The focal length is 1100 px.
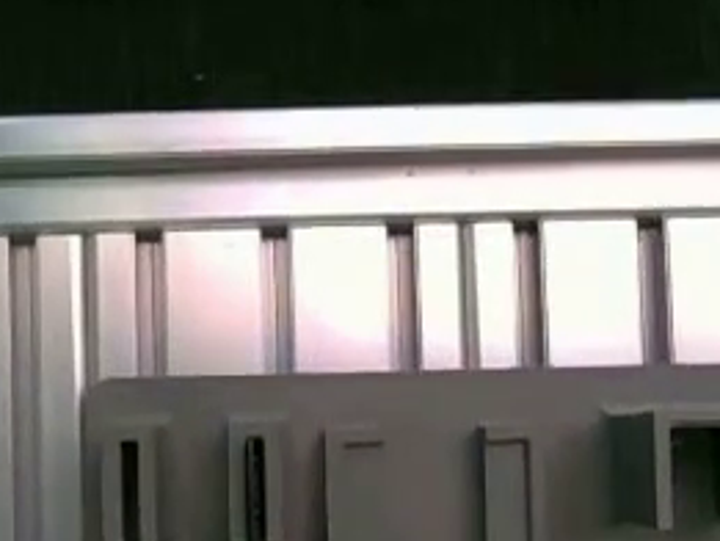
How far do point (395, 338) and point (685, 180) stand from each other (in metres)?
0.106

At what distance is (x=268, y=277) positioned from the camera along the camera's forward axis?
34.8 cm

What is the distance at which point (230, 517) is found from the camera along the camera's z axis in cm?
32.6

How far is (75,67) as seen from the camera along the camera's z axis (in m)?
1.151

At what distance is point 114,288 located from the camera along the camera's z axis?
0.341 meters

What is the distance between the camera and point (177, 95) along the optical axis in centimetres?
115.4

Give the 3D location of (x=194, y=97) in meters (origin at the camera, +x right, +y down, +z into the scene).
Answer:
(-0.173, -0.177, 1.154)

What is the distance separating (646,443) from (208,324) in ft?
0.445

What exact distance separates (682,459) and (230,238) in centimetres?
15.6

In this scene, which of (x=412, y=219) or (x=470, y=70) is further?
(x=470, y=70)

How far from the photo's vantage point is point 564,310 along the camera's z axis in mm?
352

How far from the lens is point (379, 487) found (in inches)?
12.73

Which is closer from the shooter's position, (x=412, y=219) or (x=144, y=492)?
(x=144, y=492)

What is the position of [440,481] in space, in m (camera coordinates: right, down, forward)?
(0.024, 0.065, 0.332)

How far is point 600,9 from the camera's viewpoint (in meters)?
1.210

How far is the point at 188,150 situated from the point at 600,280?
0.136 meters

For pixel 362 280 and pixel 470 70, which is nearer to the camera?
pixel 362 280

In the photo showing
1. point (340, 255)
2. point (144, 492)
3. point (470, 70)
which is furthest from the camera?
point (470, 70)

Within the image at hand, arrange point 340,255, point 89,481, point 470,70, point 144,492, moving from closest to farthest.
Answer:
point 144,492 < point 89,481 < point 340,255 < point 470,70

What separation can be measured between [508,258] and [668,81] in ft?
2.997

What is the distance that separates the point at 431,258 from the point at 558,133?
5.7cm

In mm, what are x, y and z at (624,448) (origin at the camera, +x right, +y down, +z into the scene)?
(78, 53, 328)

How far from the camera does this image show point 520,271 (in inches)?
13.99
